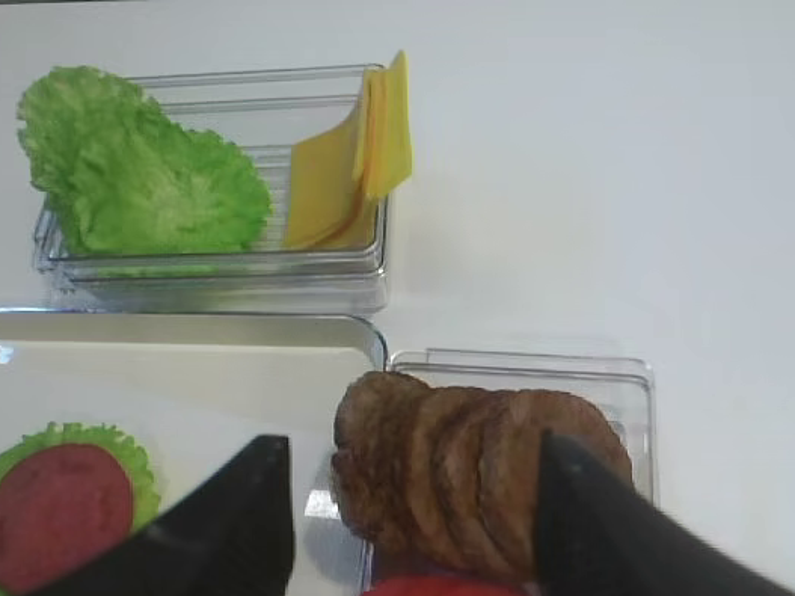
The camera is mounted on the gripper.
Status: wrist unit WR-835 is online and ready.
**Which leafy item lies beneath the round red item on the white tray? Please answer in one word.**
Lettuce

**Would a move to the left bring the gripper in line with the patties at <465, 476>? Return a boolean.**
False

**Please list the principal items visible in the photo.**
Lettuce, yellow slices, brown patties, red round item, clear containers, white tray, gripper fingers

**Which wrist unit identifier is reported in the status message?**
The reported wrist unit identifier is WR-835.

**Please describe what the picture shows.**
Two dark gripper fingers are seen above a white surface holding sandwich-style ingredients in clear containers and on a white tray.

